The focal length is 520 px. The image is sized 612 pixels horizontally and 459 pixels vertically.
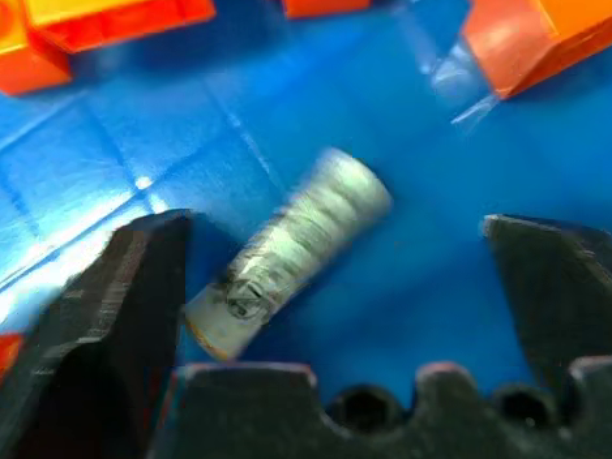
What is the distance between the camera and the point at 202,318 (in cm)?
10.1

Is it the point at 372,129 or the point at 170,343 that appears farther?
the point at 372,129

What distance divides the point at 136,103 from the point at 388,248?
0.063 meters

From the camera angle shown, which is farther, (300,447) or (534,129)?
(534,129)

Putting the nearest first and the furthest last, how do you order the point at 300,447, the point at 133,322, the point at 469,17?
the point at 300,447, the point at 133,322, the point at 469,17

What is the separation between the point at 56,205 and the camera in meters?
0.111

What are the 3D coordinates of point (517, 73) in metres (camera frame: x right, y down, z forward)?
(0.041, -0.030, 0.098)

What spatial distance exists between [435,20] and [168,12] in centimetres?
5.7

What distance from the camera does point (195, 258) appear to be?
0.361 ft

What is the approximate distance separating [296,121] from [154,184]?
0.110 feet

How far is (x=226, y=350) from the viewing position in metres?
0.101

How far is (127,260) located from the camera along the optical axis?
0.075m

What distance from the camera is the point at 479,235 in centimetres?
10.9

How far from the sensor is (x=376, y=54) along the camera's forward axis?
0.367 ft

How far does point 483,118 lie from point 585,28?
0.104ft

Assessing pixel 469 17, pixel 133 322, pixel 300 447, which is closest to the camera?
pixel 300 447

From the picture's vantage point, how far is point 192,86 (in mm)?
112

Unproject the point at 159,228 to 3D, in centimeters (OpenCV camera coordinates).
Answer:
(-2.4, 0.0, 8.6)

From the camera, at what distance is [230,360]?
0.102 metres

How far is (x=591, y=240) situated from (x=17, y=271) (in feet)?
0.361

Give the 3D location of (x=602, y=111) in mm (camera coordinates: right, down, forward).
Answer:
(63, -25, 109)

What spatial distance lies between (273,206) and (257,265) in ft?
0.050

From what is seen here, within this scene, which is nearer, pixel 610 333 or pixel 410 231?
pixel 610 333
